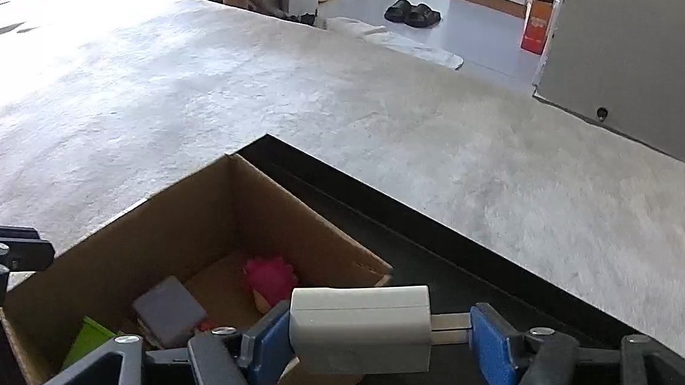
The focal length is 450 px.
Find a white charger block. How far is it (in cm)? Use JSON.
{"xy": [370, 328], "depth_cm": 11.9}
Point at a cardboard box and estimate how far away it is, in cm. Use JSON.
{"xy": [196, 231], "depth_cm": 30.0}
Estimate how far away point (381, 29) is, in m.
1.924
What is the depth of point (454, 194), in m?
0.468
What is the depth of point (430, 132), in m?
0.552
